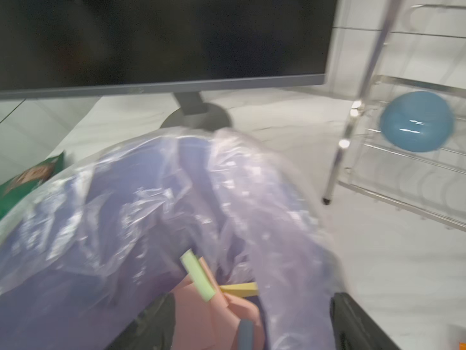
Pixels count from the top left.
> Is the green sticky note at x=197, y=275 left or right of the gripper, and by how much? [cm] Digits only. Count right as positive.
-8.2
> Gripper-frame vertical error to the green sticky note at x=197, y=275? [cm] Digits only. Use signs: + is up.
-16.1
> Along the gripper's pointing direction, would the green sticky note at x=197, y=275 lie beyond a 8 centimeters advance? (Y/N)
Y
